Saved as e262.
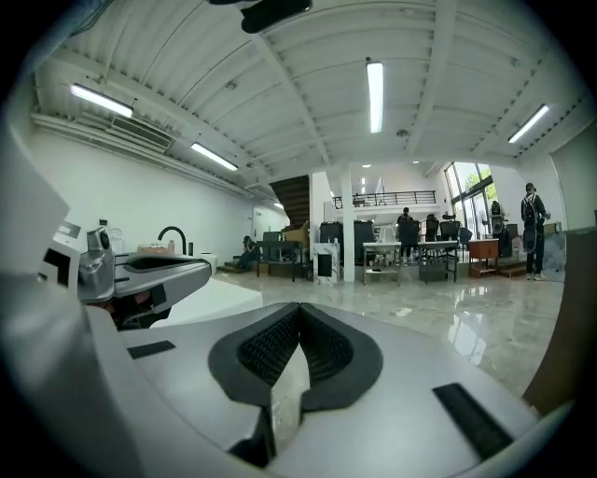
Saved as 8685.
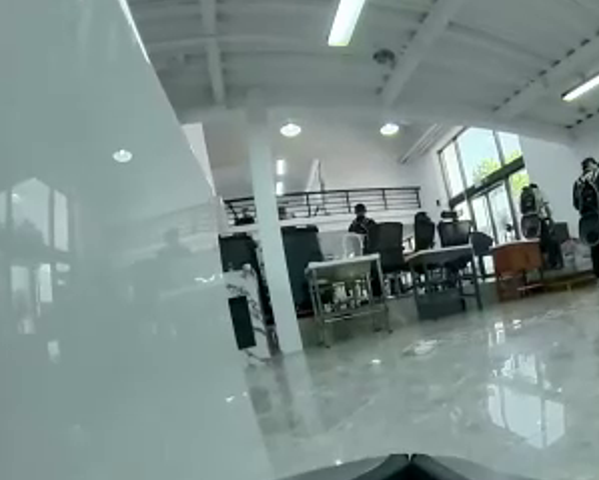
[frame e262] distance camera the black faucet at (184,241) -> The black faucet at (184,241) sits about 80 cm away.
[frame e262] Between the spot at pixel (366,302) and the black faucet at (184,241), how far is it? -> 208 cm
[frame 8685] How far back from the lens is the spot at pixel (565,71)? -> 276 cm.
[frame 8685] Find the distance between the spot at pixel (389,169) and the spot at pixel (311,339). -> They're about 397 cm apart.
